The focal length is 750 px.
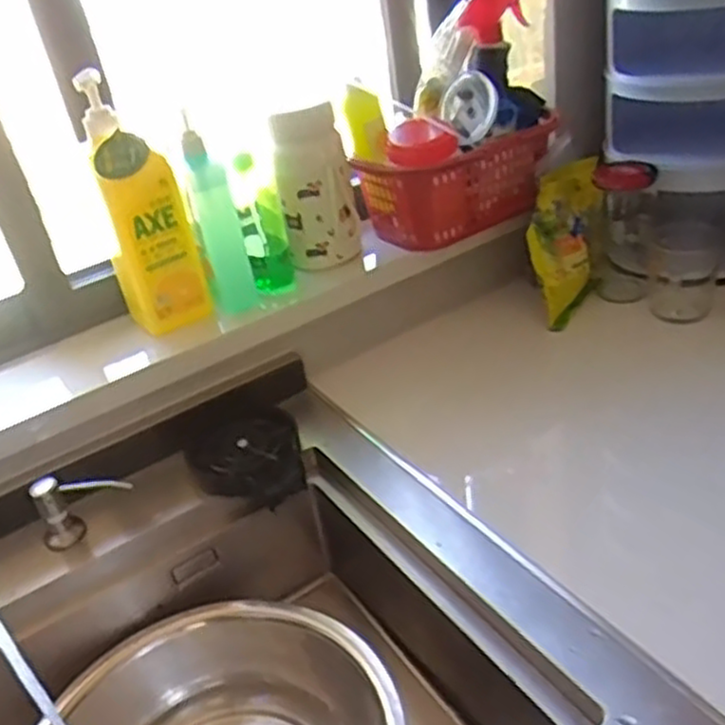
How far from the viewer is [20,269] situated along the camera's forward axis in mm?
851

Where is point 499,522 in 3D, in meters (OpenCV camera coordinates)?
(0.251, 0.293, 1.372)

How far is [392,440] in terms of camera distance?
1.290 m

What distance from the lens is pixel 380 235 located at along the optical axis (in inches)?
39.99

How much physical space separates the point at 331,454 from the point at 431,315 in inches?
14.77

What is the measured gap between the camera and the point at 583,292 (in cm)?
101.3

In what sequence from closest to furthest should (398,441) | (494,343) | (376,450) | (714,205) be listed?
1. (376,450)
2. (714,205)
3. (494,343)
4. (398,441)

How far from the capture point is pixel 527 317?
109.7 centimetres

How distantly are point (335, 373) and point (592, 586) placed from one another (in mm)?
659

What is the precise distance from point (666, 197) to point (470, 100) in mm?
290

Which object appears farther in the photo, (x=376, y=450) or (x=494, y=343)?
(x=494, y=343)

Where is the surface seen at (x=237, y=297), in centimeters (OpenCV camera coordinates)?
(-15.1, -7.9, 90.5)

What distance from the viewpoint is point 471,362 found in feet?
3.864

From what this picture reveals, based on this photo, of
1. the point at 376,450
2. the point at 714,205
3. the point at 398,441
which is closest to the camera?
the point at 376,450

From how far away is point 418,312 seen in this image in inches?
44.91

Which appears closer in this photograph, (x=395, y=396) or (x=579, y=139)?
(x=579, y=139)

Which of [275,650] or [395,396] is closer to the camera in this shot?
[275,650]

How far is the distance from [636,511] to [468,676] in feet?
2.317

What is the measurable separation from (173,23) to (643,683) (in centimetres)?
106.8

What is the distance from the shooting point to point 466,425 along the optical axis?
1.254 meters

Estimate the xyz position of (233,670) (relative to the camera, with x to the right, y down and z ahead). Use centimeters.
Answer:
(-12.7, 30.3, 73.7)

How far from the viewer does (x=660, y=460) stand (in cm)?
122.1

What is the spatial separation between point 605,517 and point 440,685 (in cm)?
69.0
